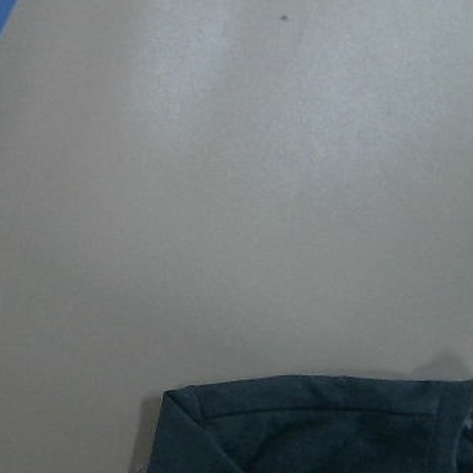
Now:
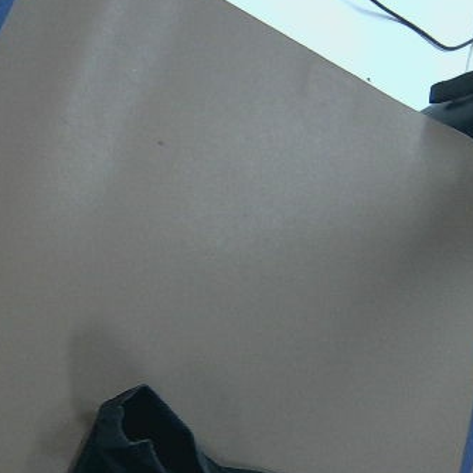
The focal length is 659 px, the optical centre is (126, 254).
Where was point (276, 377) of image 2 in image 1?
[422, 318]
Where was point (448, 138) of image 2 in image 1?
out of view
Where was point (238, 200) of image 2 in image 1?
[379, 93]
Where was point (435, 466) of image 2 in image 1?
out of view
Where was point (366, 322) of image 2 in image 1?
out of view
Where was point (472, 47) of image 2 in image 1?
out of view
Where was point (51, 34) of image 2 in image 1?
out of view
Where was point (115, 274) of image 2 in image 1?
[225, 182]
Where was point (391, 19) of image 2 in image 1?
out of view
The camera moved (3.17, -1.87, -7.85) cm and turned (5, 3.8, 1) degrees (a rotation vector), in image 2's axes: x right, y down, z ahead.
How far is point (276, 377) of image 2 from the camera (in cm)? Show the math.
Match in image 1: (422, 318)
Lens distortion: small
Corrected for the turn = (422, 318) rotated by (-5, -3.8, -1) degrees = (376, 369)
Disparity in x = 376 − 276 = 100 px
Pixels from centre = 376 − 126 = 250 px
Depth = (focal length × move right − pixels from centre × move ahead) ÷ disparity = (659 × 3.17 − 250 × (-7.85)) ÷ 100 = (2089.03 − (-1962.5)) ÷ 100 = 4051.53 ÷ 100 = 40.5 cm
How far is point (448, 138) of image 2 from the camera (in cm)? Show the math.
Match in image 1: out of view, so can't triangulate
Depth ≈ 48.5 cm
